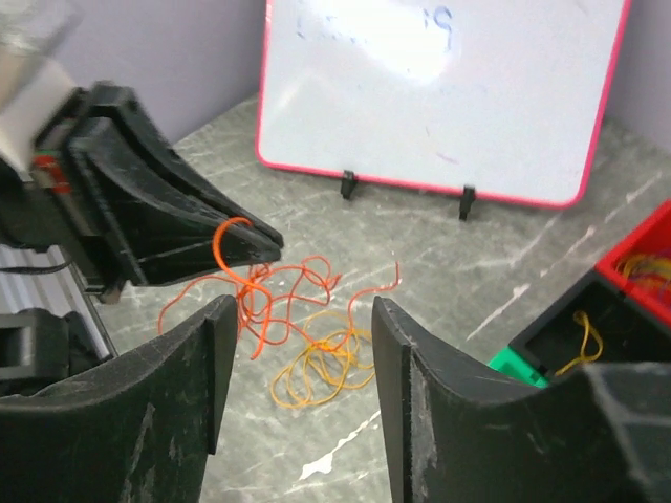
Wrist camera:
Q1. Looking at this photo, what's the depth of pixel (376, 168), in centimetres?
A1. 58.5 cm

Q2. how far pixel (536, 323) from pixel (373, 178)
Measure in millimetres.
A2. 267 mm

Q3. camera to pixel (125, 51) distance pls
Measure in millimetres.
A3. 579 mm

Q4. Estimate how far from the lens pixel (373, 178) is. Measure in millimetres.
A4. 589 mm

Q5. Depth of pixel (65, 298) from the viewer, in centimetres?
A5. 58.7 cm

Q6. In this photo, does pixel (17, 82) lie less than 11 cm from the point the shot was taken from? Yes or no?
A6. no

